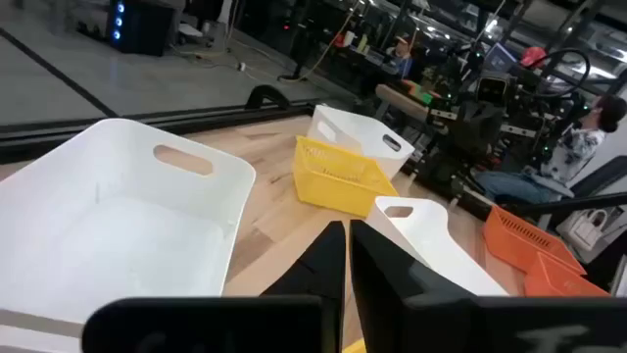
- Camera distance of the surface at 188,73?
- 128 in, roughly.
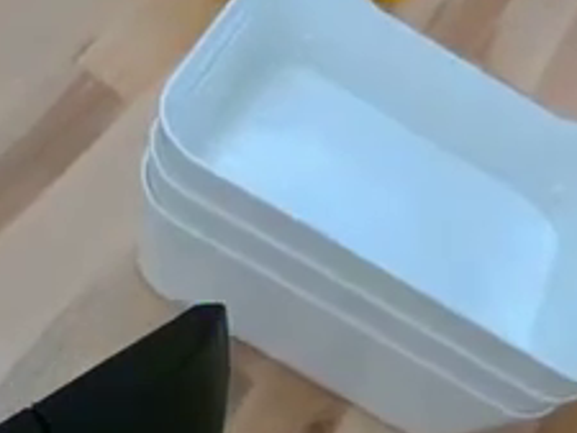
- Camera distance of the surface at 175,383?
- 3 in, roughly.
